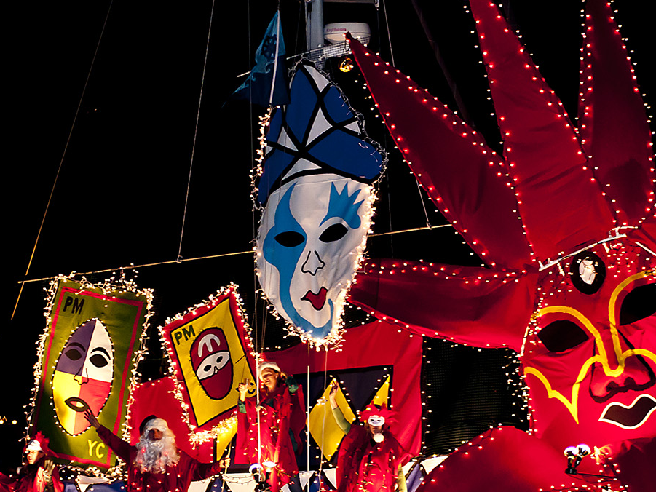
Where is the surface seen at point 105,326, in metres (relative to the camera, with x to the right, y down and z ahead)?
(-2.56, 0.94, 16.59)

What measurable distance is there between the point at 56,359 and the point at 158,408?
4.86 feet

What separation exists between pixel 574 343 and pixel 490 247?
105 cm

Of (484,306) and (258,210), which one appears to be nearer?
(484,306)

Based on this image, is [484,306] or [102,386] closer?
[484,306]

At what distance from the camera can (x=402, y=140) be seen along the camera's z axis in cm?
1105

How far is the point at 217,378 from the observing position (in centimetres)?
1636

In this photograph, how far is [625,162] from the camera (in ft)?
34.9

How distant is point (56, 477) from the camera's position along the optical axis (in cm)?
1642

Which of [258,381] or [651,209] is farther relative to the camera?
[258,381]

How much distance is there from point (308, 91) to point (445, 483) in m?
6.14

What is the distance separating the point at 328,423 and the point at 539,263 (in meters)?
5.40

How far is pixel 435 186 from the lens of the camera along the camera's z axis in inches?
428

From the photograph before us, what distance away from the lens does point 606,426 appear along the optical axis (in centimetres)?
1019

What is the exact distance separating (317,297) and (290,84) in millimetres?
2498

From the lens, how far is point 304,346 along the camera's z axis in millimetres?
16222

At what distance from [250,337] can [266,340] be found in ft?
1.13

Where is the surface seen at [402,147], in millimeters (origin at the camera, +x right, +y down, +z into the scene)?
(586, -770, 11041)

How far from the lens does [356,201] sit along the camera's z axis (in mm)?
14558

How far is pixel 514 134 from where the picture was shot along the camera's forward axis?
10501 millimetres

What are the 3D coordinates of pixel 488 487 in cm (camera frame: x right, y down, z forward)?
(116, 175, 1009)
